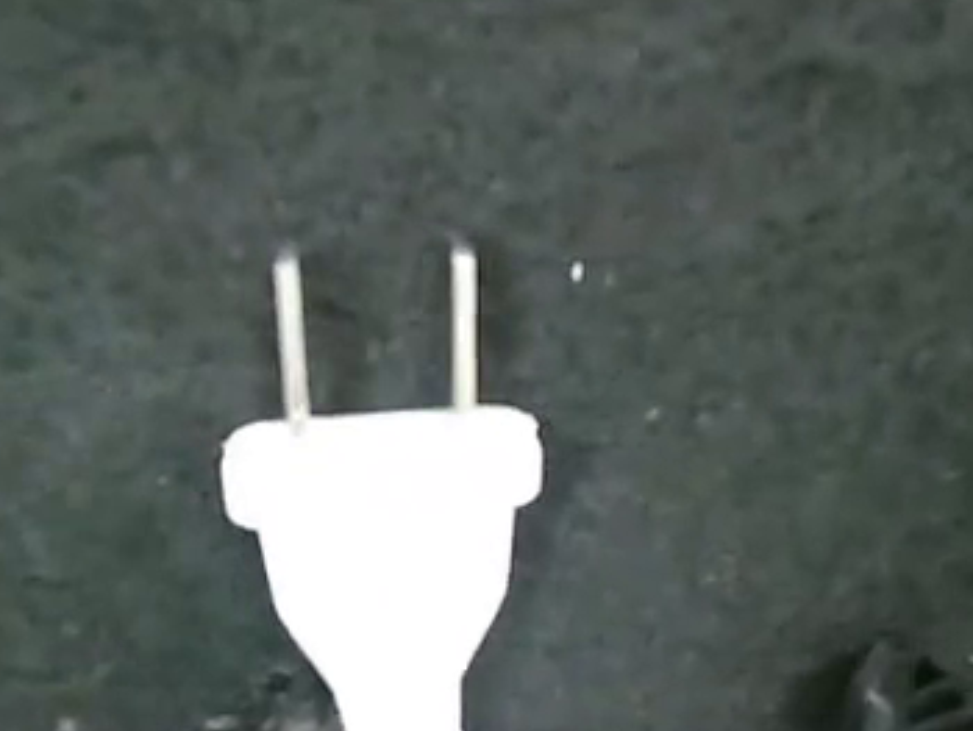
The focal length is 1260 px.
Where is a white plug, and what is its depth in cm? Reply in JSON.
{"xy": [385, 510], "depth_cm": 9.8}
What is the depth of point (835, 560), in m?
0.11
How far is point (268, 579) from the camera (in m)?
0.11
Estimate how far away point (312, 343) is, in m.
0.10
